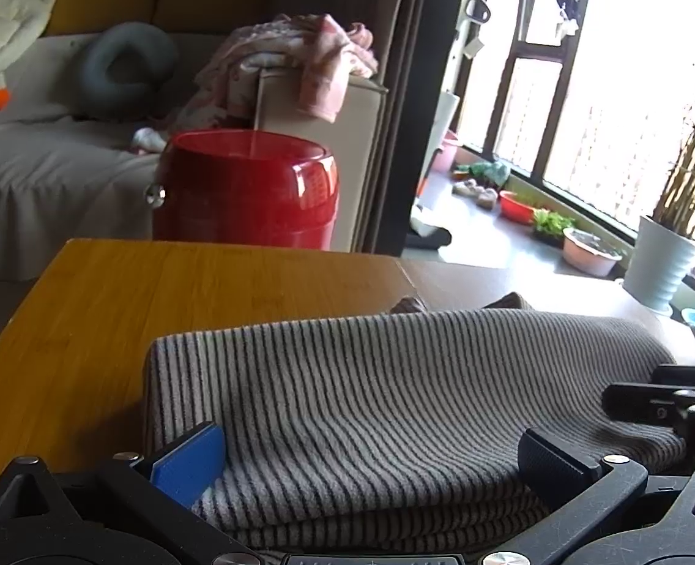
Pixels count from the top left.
How far back from the lens is the grey-and-black striped garment at (x=399, y=406)? Answer: approx. 0.17 meters
How far back from the lens is the wooden table at (x=174, y=296)? Answer: approx. 0.28 meters
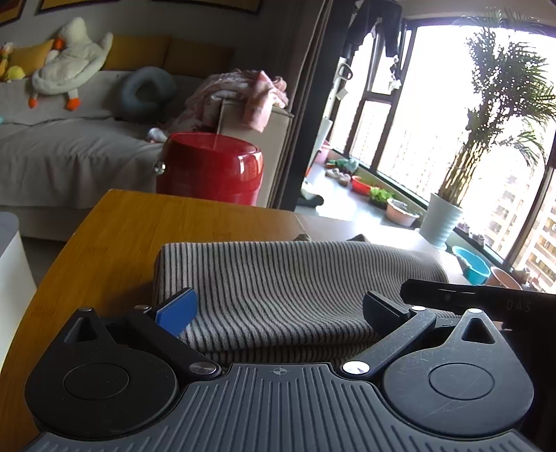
How far back from the lens is the potted palm at (x=441, y=222)? Answer: approx. 1.66 meters
How far back from the lens is the folded black-and-white striped garment at (x=285, y=284)? Answer: approx. 0.17 meters
